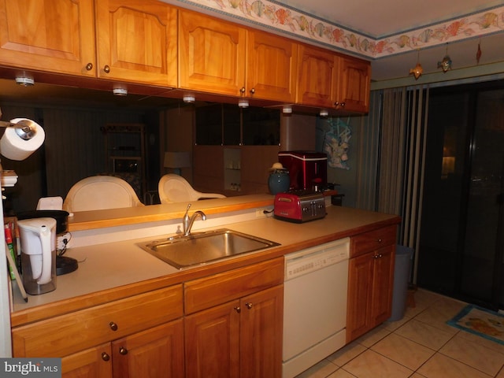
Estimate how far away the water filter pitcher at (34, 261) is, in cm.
124.9
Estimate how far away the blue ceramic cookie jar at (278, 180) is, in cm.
283.2
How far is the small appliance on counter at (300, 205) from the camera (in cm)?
255.7
